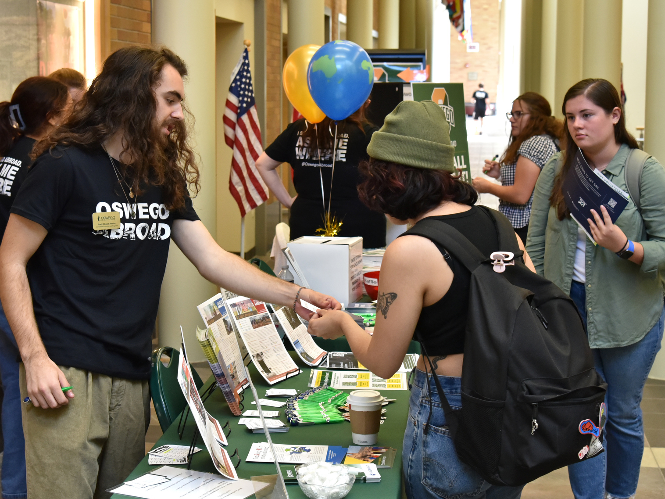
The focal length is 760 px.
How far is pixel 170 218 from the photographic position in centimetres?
211

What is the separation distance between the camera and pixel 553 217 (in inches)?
117

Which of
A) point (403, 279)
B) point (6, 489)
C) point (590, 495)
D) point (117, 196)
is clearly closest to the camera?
point (403, 279)

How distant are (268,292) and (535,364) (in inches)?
37.9

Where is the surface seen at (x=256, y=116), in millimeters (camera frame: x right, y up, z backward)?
(-571, 997, -5672)

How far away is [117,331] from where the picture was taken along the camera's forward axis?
6.43 ft

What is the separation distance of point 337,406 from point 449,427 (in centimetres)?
69

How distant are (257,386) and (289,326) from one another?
38cm

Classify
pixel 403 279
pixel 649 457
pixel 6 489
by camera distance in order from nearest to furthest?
pixel 403 279
pixel 6 489
pixel 649 457

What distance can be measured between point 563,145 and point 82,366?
77.7 inches

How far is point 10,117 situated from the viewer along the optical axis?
3.19 m

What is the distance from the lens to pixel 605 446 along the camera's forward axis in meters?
2.79

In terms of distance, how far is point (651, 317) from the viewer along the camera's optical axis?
2.74 meters

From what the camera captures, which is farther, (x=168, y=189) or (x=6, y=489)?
(x=6, y=489)

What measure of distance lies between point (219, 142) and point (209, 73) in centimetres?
355

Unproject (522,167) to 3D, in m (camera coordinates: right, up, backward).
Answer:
(1.15, 0.50, -4.59)

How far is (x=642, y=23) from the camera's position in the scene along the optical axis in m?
16.5

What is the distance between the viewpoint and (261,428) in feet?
7.04

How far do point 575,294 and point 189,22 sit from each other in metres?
3.10

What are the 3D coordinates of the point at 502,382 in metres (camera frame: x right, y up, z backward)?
(0.35, -0.28, -1.57)

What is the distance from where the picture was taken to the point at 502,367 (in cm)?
157

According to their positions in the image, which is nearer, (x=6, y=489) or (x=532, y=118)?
(x=6, y=489)

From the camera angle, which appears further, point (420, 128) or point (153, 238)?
point (153, 238)
